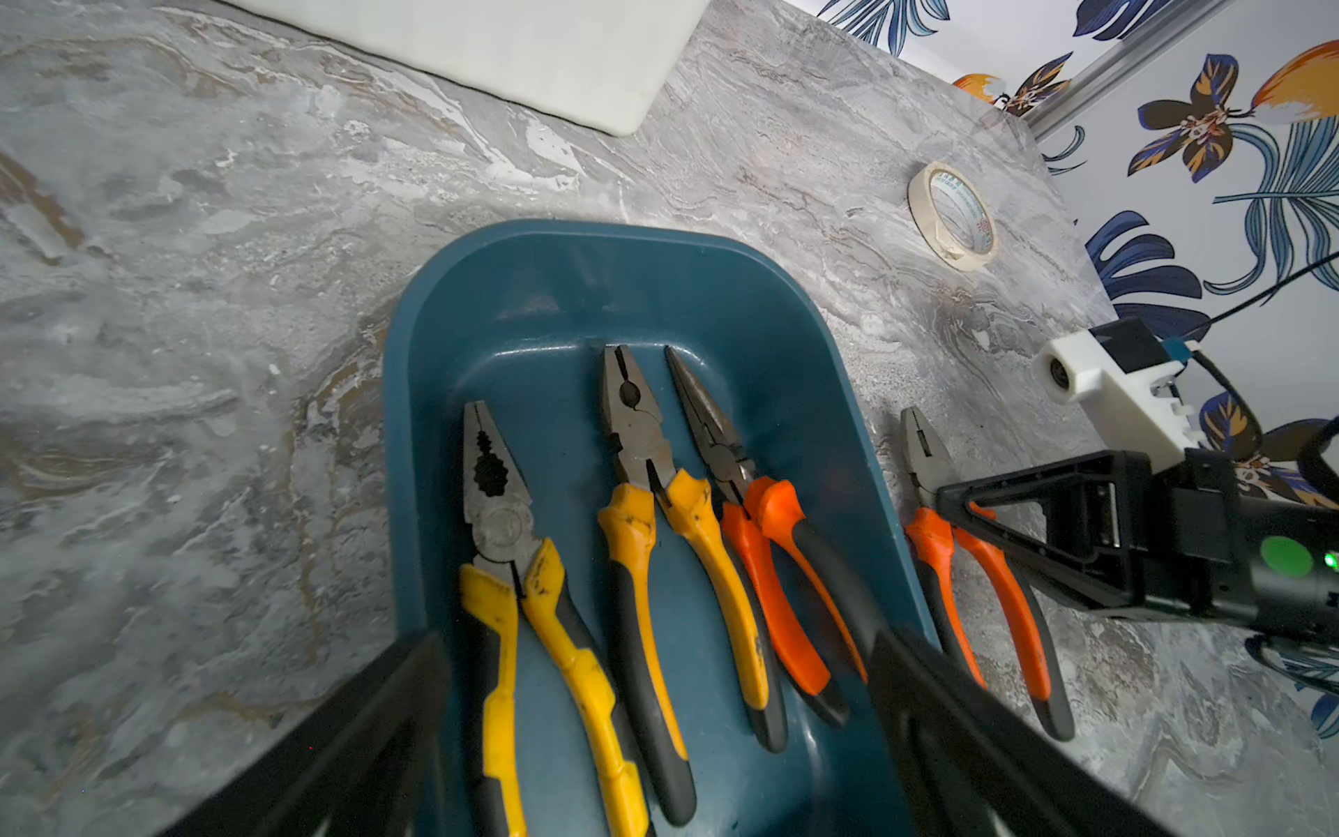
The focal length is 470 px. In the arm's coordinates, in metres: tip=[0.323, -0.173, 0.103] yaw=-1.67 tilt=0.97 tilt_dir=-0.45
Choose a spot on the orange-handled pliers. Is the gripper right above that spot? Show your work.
Orange-handled pliers: pixel (760, 510)
Where the gripper would land: (559, 641)
Gap right in the image: about 0.073 m
Gap up in the image: about 0.043 m
Image right, in the arm's axes = (cos(yaw), sin(yaw)) = (cos(-1.67), sin(-1.67)) = (-0.099, -0.995)
Image up, in the arm's axes = (-sin(yaw), cos(yaw)) = (0.995, -0.099)
Move = gap right * image right + gap up * image up = 0.073 * (-0.099, -0.995) + 0.043 * (0.995, -0.099) = (0.036, -0.077) m
Goal = tip + move = (0.323, -0.173) + (0.036, -0.077) = (0.359, -0.250) m
Distance to move = sqrt(0.036^2 + (-0.077)^2) = 0.085 m
Lined up (within 0.02 m)? 0.085 >= 0.02, so no
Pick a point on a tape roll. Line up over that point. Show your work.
Tape roll: pixel (941, 222)
Where the gripper would land: (559, 641)
Gap right in the image: about 0.290 m
Gap up in the image: about 0.280 m
Image right, in the arm's axes = (cos(yaw), sin(yaw)) = (cos(-1.67), sin(-1.67)) = (-0.099, -0.995)
Image up, in the arm's axes = (-sin(yaw), cos(yaw)) = (0.995, -0.099)
Move = gap right * image right + gap up * image up = 0.290 * (-0.099, -0.995) + 0.280 * (0.995, -0.099) = (0.250, -0.316) m
Goal = tip + move = (0.323, -0.173) + (0.250, -0.316) = (0.573, -0.489) m
Distance to move = sqrt(0.250^2 + (-0.316)^2) = 0.403 m
Lined up to begin with (within 0.02 m)? 0.403 >= 0.02, so no
